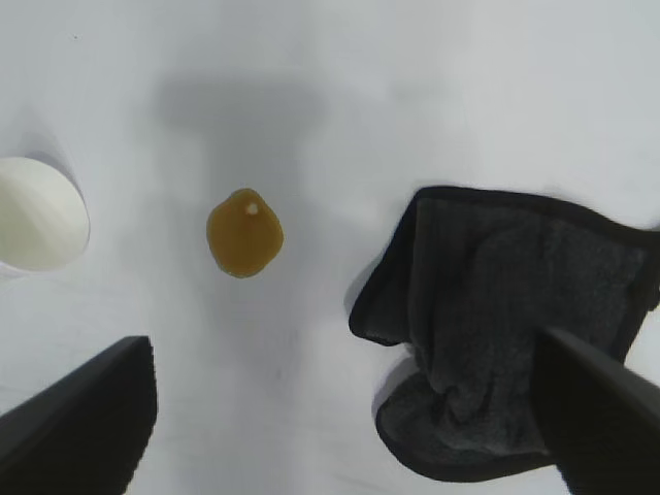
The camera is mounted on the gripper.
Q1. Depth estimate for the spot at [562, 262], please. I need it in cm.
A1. 22.8 centimeters

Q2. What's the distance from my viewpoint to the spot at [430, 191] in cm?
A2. 25.0 centimeters

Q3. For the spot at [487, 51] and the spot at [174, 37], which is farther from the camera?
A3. The spot at [174, 37]

